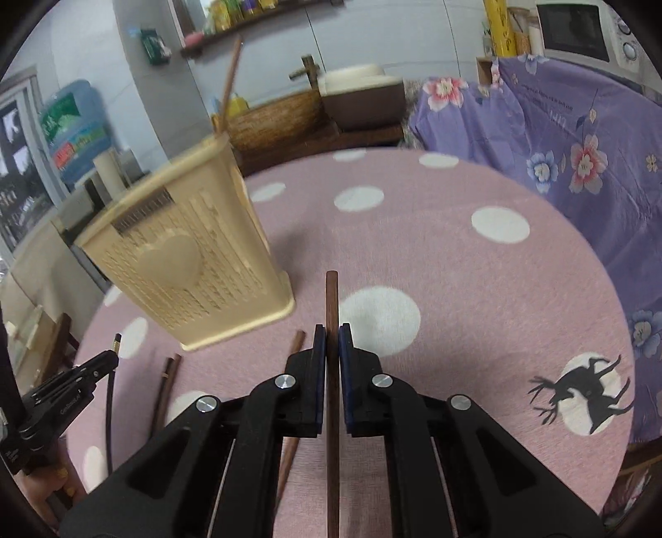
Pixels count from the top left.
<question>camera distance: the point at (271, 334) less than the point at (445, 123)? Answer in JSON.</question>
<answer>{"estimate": true}</answer>
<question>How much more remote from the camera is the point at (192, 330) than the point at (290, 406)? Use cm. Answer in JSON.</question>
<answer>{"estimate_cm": 13.8}</answer>
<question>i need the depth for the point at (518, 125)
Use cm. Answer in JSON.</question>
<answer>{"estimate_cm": 52.9}</answer>
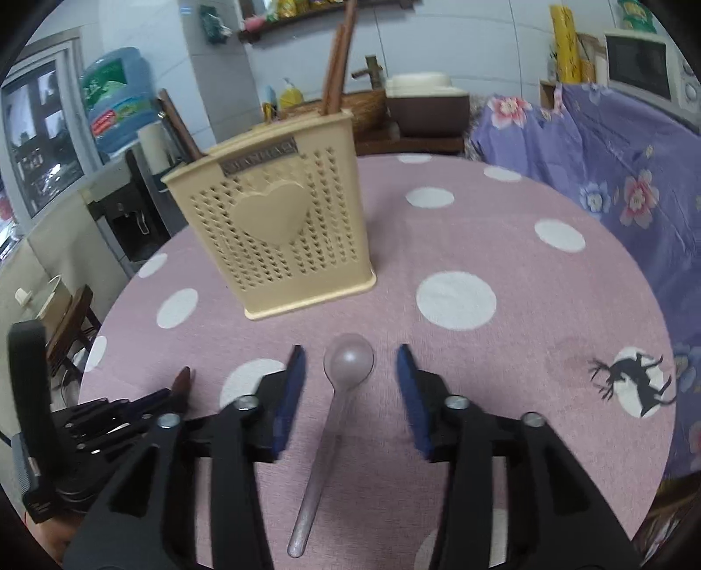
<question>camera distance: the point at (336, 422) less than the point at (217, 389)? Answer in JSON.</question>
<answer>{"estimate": true}</answer>
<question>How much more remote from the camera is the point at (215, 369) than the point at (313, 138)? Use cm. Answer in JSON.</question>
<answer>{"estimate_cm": 5.8}</answer>
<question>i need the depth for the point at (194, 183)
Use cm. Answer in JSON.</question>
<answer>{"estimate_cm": 15.4}</answer>
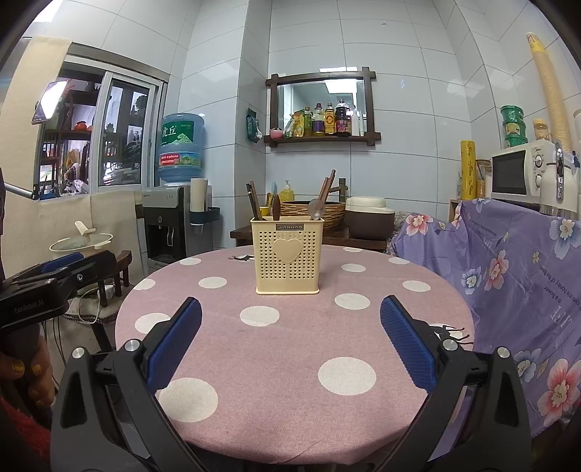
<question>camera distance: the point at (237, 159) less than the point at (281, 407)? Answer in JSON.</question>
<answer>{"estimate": false}</answer>
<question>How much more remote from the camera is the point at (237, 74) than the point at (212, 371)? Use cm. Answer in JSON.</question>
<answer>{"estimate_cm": 82.4}</answer>
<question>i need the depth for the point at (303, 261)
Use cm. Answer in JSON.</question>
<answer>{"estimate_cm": 44.2}</answer>
